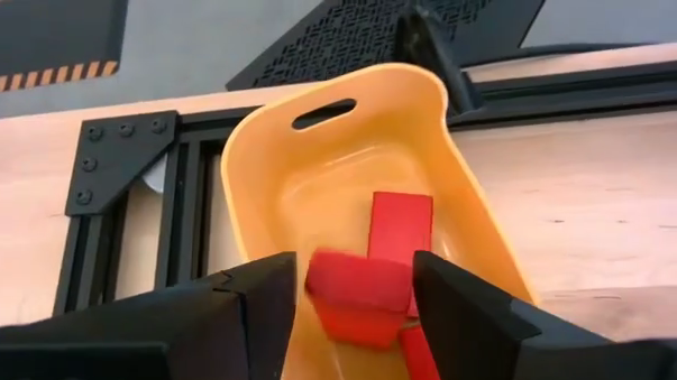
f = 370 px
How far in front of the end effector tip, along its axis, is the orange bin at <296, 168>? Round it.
Counting only the direction the gripper points, the orange bin at <296, 168> is ahead of the jaw tips by 10 centimetres.
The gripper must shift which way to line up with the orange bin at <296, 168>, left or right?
Relative to the end effector, the orange bin at <296, 168> falls on the left.
